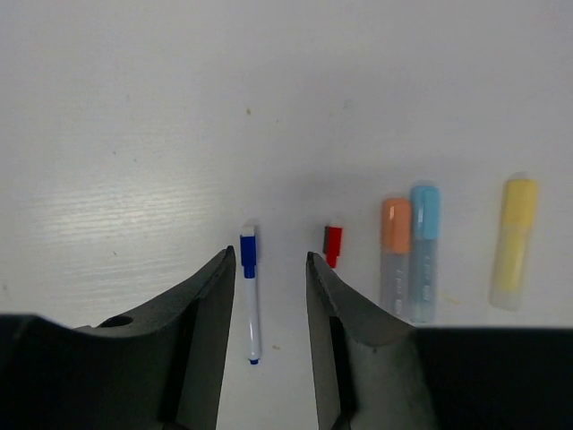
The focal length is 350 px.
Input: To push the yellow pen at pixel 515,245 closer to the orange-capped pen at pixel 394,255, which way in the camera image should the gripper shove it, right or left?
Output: left
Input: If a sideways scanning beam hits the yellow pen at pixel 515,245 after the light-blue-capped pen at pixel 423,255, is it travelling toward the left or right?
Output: right
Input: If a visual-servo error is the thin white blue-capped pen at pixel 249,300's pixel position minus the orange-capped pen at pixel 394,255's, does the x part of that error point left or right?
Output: left
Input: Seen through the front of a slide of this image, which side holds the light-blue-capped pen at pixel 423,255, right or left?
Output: right
